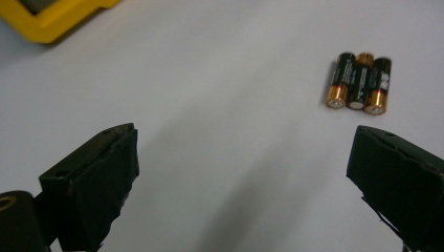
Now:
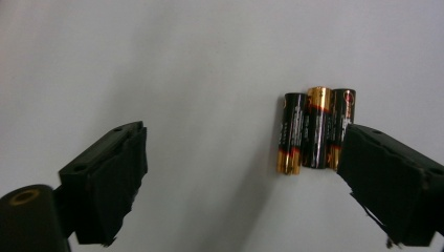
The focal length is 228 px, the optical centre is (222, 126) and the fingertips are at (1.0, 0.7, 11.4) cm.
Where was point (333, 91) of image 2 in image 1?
[375, 59]
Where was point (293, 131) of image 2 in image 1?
[344, 73]
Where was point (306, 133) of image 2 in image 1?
[353, 79]
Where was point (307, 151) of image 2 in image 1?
[353, 89]
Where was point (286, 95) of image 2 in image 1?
[340, 55]
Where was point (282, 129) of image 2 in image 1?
[335, 73]
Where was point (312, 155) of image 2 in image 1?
[357, 92]
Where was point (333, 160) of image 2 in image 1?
[373, 101]
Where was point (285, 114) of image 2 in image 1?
[338, 65]
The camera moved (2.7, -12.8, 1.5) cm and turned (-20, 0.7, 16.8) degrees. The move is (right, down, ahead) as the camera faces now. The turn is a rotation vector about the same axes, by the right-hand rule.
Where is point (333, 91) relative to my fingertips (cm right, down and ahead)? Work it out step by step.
In image 1: (375, 59)
Lens distortion: small
With the camera's turn undone = (375, 59) rotated by (20, -0.7, -16.8) degrees = (361, -95)
Disparity in y = -95 − 91 = -186 px
Pixels from centre = -95 − 126 = -221 px
Depth = (focal length × move down − pixels from centre × move ahead) ÷ disparity = (228 × (-12.8) − (-221) × 1.5) ÷ (-186) = (-2918.4 − (-331.5)) ÷ (-186) = -2586.9 ÷ (-186) = 13.9 cm
Right of the camera = (x − centre x) × depth ÷ focal length = (333 − 222) × 13.9 ÷ 228 = 6.8 cm
Down from the camera = (y − centre y) × depth ÷ focal length = (91 − 126) × 13.9 ÷ 228 = -2.1 cm
From the fingertips = (right, down, depth) − fingertips = (6.8, -2.1, 13.9) − (1.0, 0.7, 11.4) = (5.8, -2.8, 2.5) cm
Between the fingers? no
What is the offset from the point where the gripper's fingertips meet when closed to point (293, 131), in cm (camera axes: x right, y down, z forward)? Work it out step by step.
In image 1: (344, 73)
Lens distortion: small
With the camera's turn undone = (344, 73) rotated by (20, -0.7, -16.8) degrees = (326, -63)
Disparity in y = -63 − 131 = -194 px
Pixels from centre = -63 − 126 = -189 px
Depth = (focal length × move down − pixels from centre × move ahead) ÷ disparity = (228 × (-12.8) − (-189) × 1.5) ÷ (-194) = (-2918.4 − (-283.5)) ÷ (-194) = -2634.9 ÷ (-194) = 13.6 cm
Right of the camera = (x − centre x) × depth ÷ focal length = (293 − 222) × 13.6 ÷ 228 = 4.2 cm
Down from the camera = (y − centre y) × depth ÷ focal length = (131 − 126) × 13.6 ÷ 228 = 0.3 cm
From the fingertips = (right, down, depth) − fingertips = (4.2, 0.3, 13.6) − (1.0, 0.7, 11.4) = (3.2, -0.4, 2.2) cm
Between the fingers? no
